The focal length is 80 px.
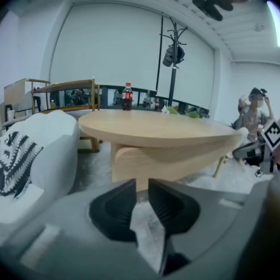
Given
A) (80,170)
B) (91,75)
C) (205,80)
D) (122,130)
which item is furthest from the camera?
(205,80)

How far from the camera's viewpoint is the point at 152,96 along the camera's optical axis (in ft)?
4.614

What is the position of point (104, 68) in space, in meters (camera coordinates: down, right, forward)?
(-1.028, -0.514, 0.891)

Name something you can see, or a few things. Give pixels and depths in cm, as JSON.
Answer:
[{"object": "cola bottle", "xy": [128, 97], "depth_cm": 41.7}]

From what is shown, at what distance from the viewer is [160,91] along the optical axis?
128.2cm

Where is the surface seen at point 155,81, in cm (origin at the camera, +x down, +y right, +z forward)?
(-97.6, 26.0, 118.6)

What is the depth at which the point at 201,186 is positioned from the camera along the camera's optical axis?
487 mm

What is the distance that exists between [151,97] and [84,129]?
1.586 m

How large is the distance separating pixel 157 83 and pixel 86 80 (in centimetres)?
113.8

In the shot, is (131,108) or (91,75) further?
(91,75)

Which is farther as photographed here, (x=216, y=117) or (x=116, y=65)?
(x=216, y=117)

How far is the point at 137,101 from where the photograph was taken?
4.914 feet

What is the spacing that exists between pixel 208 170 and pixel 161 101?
1435 mm

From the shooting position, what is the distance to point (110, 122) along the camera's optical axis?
0.164m

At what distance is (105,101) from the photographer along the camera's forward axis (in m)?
1.148

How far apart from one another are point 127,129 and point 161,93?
1479 mm

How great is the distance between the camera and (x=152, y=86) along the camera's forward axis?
3.978 feet

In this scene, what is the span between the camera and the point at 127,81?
1.075 meters
